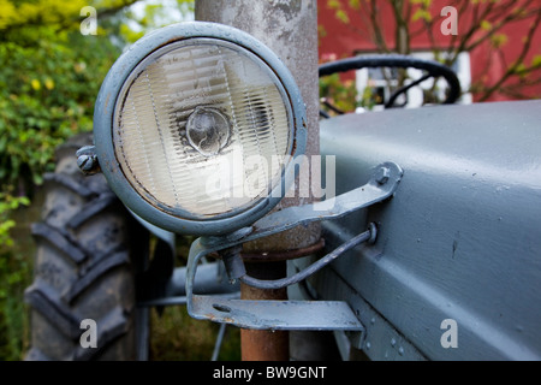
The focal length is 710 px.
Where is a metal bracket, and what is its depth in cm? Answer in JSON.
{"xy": [275, 225], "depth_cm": 61.8}
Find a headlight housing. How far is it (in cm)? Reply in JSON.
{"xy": [200, 128], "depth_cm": 56.5}
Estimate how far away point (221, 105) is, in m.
0.568
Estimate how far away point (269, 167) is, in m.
0.571
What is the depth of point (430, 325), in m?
0.537
